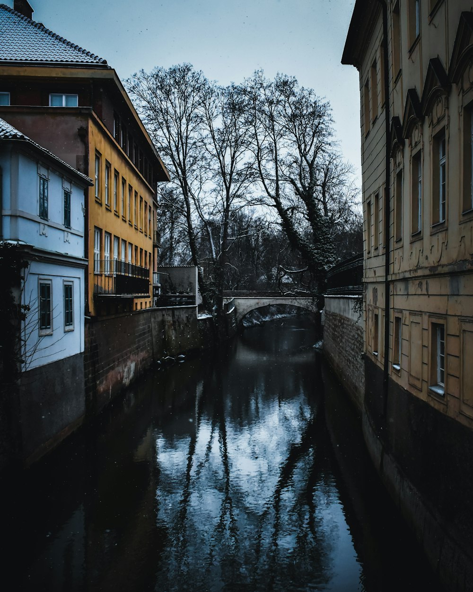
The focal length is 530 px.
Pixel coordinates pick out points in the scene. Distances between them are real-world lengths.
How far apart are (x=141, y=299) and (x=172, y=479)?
14.4m

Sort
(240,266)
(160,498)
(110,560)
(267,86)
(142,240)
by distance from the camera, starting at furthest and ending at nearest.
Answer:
(240,266)
(267,86)
(142,240)
(160,498)
(110,560)

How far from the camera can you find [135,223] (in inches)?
984

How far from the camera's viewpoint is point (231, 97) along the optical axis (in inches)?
1298

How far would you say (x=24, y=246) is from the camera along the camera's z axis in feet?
35.6

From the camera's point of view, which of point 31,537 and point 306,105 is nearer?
point 31,537

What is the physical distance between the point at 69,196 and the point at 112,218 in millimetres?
5411

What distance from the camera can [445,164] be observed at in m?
7.20

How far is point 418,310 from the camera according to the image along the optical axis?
8398 mm

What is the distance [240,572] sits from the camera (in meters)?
7.84

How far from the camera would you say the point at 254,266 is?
61281 millimetres

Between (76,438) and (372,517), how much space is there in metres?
8.01

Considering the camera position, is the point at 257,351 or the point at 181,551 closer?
the point at 181,551

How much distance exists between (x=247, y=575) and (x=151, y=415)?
1033 centimetres

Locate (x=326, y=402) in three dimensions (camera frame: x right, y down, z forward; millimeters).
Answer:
(3289, 3914, 19547)

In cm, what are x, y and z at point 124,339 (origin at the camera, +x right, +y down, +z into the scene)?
(-437, 168, 2073)

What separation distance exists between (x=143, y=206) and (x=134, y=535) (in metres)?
21.0

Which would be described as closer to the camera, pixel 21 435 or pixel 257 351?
pixel 21 435

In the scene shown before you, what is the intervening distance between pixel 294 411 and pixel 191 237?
1743 cm

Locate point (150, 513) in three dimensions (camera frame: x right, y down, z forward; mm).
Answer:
(-1580, 4000, 9805)

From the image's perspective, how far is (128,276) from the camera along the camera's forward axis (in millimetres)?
19344

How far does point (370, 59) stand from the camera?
13406 millimetres

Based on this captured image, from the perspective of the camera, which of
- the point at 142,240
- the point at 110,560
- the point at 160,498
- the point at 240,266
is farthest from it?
the point at 240,266
